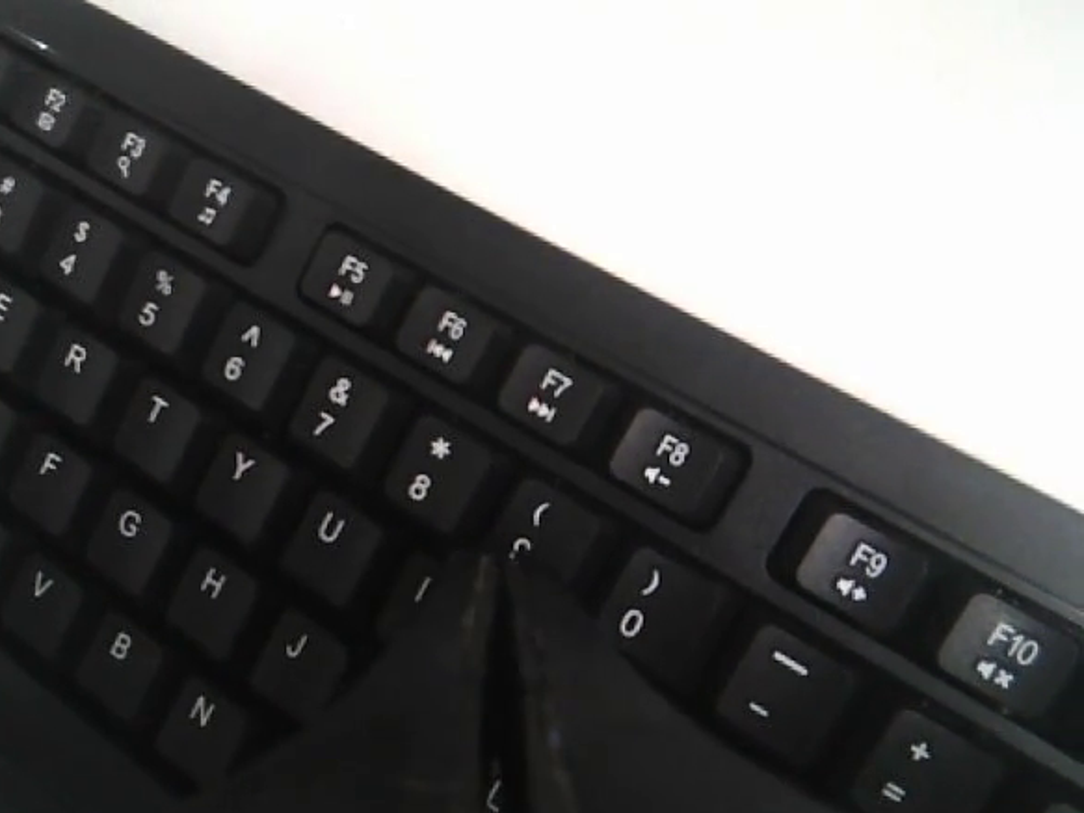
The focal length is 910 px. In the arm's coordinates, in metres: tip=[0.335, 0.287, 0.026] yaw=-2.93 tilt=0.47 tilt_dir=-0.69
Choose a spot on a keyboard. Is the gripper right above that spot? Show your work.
Keyboard: pixel (225, 373)
Spot straight below the gripper: (530, 638)
Gap right in the picture ≈ -0.055 m
Gap up in the picture ≈ 0.039 m
Picture right, in the arm's axes = (cos(yaw), sin(yaw)) = (cos(-2.93), sin(-2.93)) = (-0.978, -0.210)
Picture up, in the arm's axes = (-sin(yaw), cos(yaw)) = (0.210, -0.978)
Move = gap right × picture right + gap up × picture up = -0.055 × (-0.978, -0.210) + 0.039 × (0.210, -0.978) = (0.062, -0.027) m
Goal = tip + move = (0.335, 0.287) + (0.062, -0.027) = (0.397, 0.260) m
Distance to move = √(0.062² + (-0.027)²) = 0.068 m
Lined up (within 0.02 m)? 0.068 ≥ 0.02, so no
